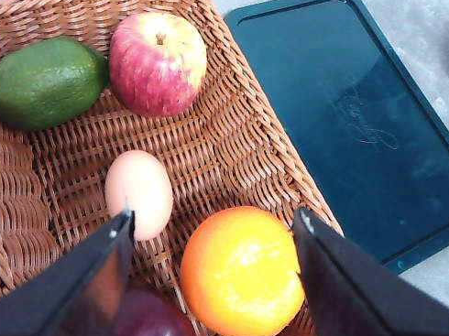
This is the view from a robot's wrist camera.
[request] What's the camera depth reading for the egg? Round it.
[reply] 10 in
[request] What would you say the width of the apple is? Round it.
[reply] 3 in
[request] Of the apple and the tray, which lies nearer to the camera?
[reply] the apple
[request] Tell me: the dark purple fruit or the avocado, which is nearer the camera?
[reply] the dark purple fruit
